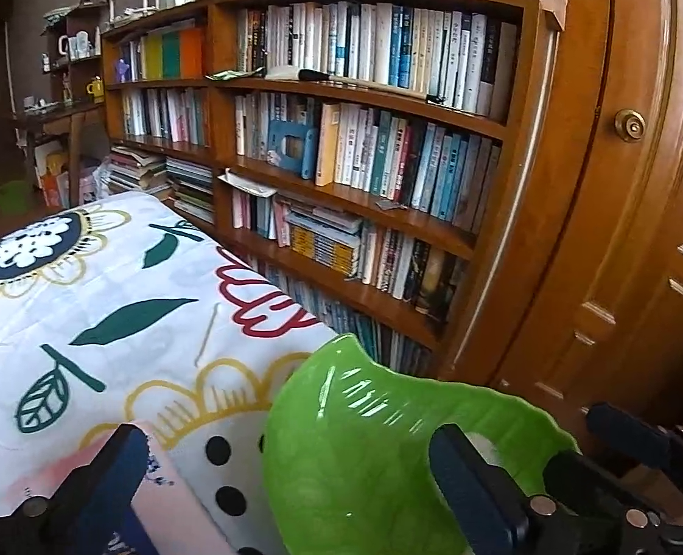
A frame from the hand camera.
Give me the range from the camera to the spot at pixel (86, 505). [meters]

0.056 metres.

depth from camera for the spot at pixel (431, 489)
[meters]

0.197 metres.

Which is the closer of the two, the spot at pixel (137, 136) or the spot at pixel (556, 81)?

The spot at pixel (556, 81).

